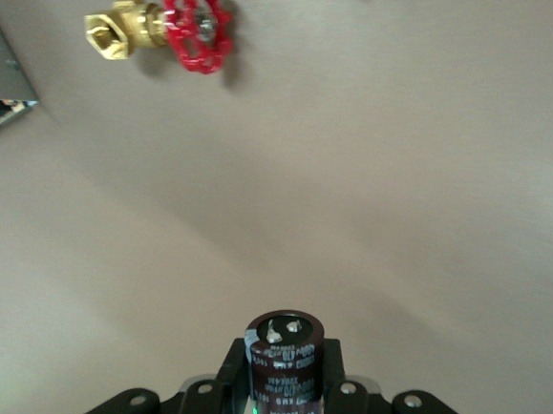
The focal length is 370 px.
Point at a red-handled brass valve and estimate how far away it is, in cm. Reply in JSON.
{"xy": [189, 24], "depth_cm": 18.8}
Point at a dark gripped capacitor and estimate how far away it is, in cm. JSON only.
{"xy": [283, 341], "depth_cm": 14.5}
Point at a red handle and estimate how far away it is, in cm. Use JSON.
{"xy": [201, 57], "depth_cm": 20.0}
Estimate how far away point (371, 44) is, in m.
0.212
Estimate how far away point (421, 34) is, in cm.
20.6
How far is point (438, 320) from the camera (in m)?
0.255
